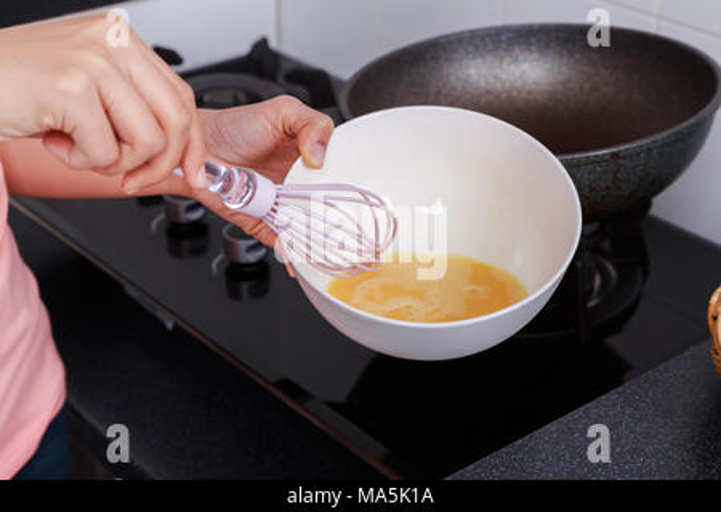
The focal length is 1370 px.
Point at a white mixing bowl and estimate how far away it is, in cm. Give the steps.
Position in the image: (478, 204)
Edge pixels: (337, 133), (555, 287)
Size in pixels = √((555 - 337)² + (287 - 133)²) = 267 px
Actual size ≈ 18.5 cm
Distance from the camera = focal length · actual size / size in pixels = 1370 · 18.5 / 267 = 94.9 cm
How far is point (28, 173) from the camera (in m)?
1.07
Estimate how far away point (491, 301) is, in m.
0.93
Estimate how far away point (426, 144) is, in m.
0.96
